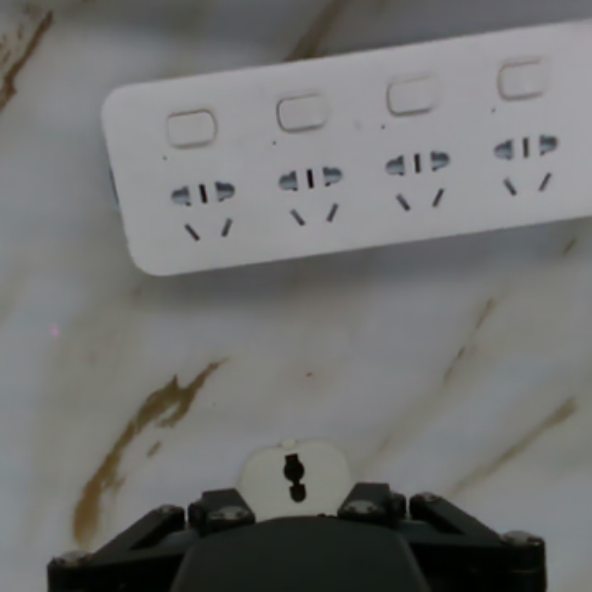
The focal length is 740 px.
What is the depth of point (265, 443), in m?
0.346
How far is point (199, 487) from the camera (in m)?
0.351
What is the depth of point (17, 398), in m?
0.336
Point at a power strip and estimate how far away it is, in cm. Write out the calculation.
Location: (467, 134)
Edges: (371, 51), (399, 242)
Size in pixels = √((399 − 371)² + (242 − 51)²) = 193 px
Physical size ≈ 7.3 cm
Depth = focal length × physical size / size in pixels = 740 × 7.3 / 193 = 28.0 cm
